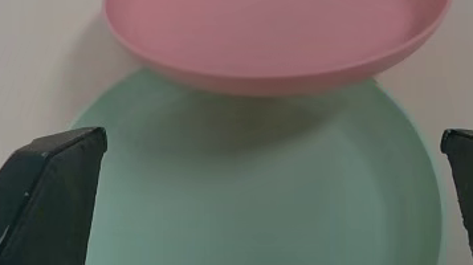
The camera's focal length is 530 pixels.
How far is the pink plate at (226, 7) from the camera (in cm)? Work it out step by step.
Real size ≈ 17.2 cm
Endpoints: (105, 7), (447, 7)
Apparent size = 447 − 105 = 342 px
Distance from the camera = focal length × real size / apparent size = 530 × 17.2 / 342 = 26.7 cm
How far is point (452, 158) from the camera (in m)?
0.10
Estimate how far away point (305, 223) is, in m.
0.22
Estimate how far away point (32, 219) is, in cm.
6.7
